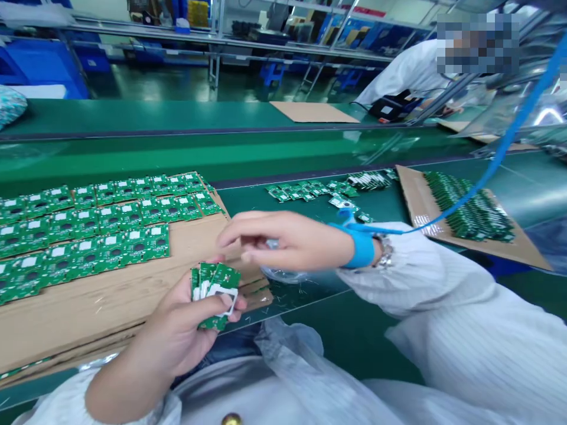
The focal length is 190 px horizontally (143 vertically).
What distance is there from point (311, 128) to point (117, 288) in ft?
3.246

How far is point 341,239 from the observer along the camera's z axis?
0.176 meters

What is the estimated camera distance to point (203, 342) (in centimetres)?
15.5

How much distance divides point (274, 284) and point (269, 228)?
0.768ft

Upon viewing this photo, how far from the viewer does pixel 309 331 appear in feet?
1.245

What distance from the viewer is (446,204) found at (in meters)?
0.690

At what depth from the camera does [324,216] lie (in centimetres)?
50.3

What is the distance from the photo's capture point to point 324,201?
1.755 feet

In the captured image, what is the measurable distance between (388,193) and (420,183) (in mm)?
158

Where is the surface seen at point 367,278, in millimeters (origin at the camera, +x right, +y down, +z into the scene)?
(78, 88, 219)

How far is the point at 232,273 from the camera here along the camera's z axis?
0.186 meters

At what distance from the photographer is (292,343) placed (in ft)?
0.991

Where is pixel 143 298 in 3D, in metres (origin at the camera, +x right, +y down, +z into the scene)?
(-0.165, 0.140, 0.187)

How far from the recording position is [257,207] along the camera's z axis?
0.445 m

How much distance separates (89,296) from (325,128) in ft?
3.432

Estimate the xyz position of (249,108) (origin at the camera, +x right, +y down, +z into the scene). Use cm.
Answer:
(-77.7, -310.0, 413.4)
